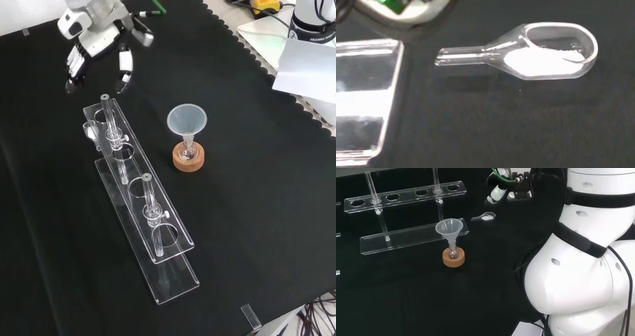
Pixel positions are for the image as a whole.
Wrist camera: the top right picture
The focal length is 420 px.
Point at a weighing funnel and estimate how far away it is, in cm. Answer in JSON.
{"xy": [544, 52], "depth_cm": 27.0}
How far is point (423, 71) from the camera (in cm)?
29.8
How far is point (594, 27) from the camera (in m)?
0.293
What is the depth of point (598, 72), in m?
0.273
